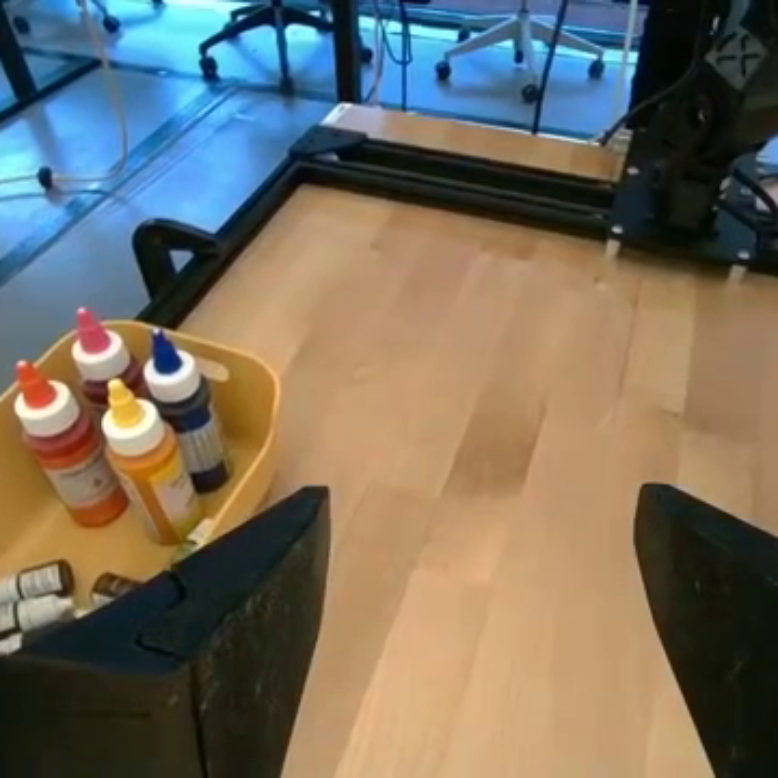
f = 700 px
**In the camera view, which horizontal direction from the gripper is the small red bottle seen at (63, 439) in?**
left

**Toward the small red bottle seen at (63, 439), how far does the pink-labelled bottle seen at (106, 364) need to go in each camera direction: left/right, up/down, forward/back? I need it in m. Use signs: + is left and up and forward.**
(0.014, -0.041, -0.020)

